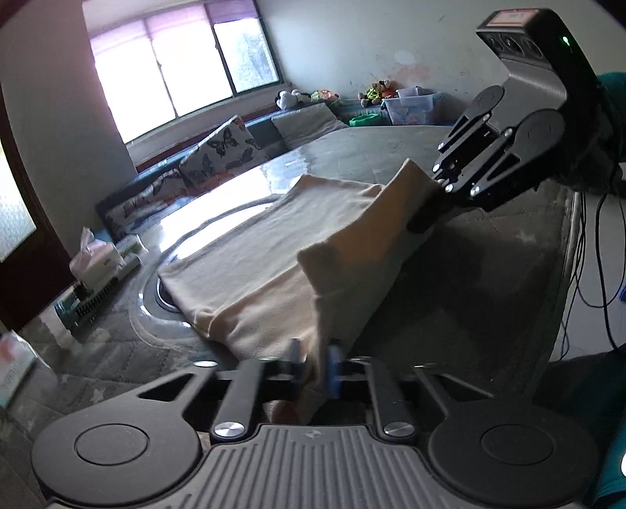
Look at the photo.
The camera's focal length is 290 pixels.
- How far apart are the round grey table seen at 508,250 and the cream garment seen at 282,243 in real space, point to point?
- 24cm
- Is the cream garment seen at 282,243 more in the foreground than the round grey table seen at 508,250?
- no
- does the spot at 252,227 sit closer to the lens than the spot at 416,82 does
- yes
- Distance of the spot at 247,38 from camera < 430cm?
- yes
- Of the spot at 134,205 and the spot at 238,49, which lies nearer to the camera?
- the spot at 134,205
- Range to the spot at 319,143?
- 77cm
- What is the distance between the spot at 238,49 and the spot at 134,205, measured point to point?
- 229cm
